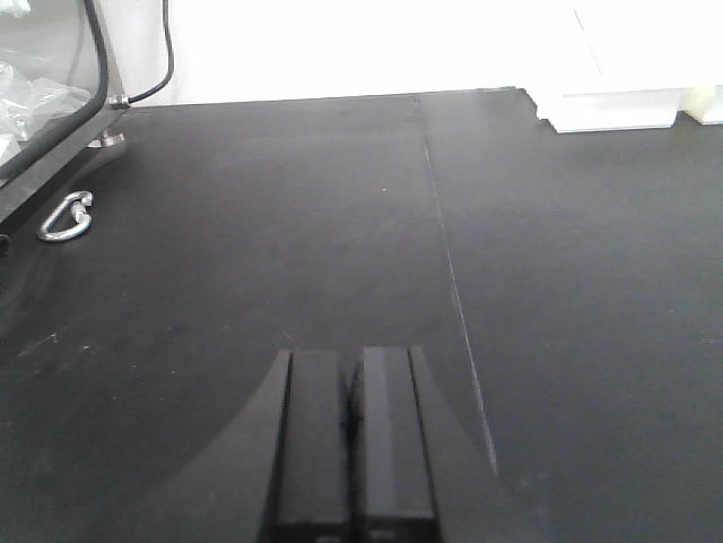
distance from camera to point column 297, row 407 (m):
0.093
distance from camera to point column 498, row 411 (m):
0.309
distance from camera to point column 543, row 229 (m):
0.471
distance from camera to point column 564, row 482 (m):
0.270
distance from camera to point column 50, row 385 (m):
0.350
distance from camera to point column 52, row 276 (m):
0.461
